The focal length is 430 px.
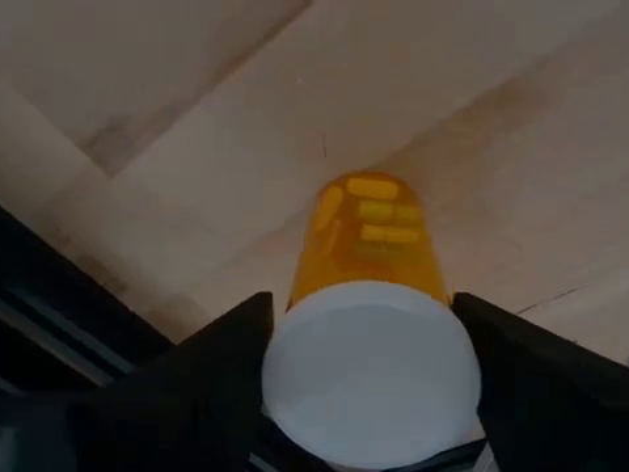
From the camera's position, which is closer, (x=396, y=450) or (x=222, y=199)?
(x=396, y=450)

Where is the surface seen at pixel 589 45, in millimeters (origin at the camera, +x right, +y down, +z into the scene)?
(72, -50, 108)

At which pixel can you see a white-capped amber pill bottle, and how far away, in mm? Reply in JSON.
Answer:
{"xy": [371, 327], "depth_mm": 79}

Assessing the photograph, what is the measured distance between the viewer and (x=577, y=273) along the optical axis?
147mm

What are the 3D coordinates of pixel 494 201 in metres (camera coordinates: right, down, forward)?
(0.058, -0.011, 0.135)

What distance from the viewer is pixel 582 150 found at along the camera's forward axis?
4.83 inches

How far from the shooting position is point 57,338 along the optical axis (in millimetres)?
161

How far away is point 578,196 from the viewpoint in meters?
0.131

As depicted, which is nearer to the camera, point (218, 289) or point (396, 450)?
point (396, 450)

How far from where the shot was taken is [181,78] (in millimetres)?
123

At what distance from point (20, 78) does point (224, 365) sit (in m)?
0.115

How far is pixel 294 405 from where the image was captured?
8.7cm

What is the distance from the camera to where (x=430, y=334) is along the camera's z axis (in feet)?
0.258

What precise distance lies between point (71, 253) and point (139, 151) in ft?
0.184

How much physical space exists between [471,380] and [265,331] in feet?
0.148

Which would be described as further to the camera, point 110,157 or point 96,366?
point 96,366

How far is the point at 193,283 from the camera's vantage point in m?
0.166

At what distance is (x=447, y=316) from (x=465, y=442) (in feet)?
0.524
